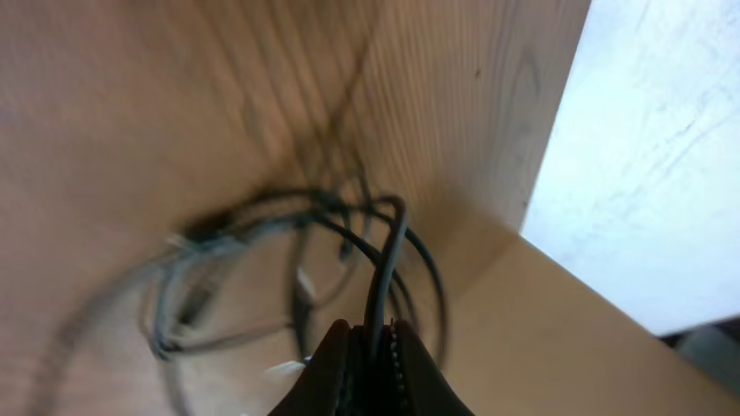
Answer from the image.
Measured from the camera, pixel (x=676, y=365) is 0.76 m away.
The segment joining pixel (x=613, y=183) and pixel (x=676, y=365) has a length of 0.49 m.
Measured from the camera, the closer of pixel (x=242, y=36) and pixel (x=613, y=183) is pixel (x=242, y=36).
